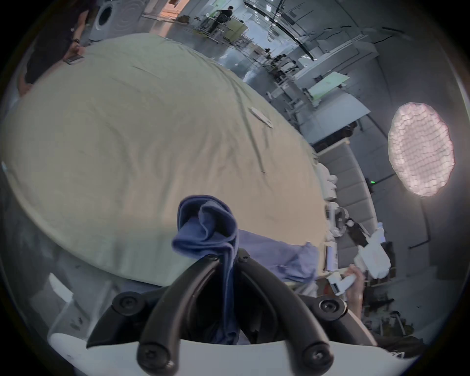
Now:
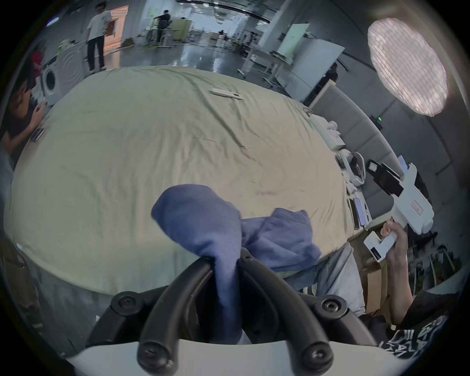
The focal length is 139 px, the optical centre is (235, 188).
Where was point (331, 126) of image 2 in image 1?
[331, 179]
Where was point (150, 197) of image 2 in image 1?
[184, 187]
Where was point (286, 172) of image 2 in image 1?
[288, 206]
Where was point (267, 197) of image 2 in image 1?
[271, 222]
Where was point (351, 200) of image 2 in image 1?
[326, 247]
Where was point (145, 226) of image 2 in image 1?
[172, 213]
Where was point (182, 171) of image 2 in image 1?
[217, 175]
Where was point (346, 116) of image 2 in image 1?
[347, 175]
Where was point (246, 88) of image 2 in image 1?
[275, 117]
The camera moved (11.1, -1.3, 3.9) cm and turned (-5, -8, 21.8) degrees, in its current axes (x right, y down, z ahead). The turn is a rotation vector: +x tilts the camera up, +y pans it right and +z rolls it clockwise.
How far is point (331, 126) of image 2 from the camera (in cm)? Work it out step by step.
In image 1: (331, 179)
Lens distortion: too large to triangulate
Depth by eye ≈ 73.3 cm
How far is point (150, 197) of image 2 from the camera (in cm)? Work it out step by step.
In image 1: (184, 187)
Lens distortion: too large to triangulate
Depth by eye ≈ 25.7 cm
